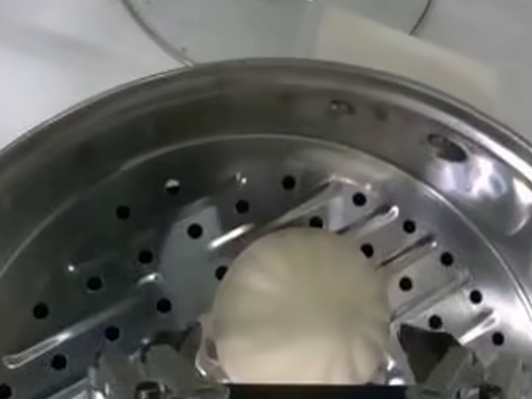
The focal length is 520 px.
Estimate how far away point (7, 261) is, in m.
0.219
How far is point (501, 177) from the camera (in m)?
0.203
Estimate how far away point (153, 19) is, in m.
0.398
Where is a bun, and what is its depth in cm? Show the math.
Position in the image: (288, 323)
Endpoints: (212, 306), (389, 306)
Size in the image = 389 - 212 = 177 px
Actual size ≈ 7.3 cm
Distance from the camera = focal length · actual size / size in the image = 520 · 7.3 / 177 = 21.4 cm
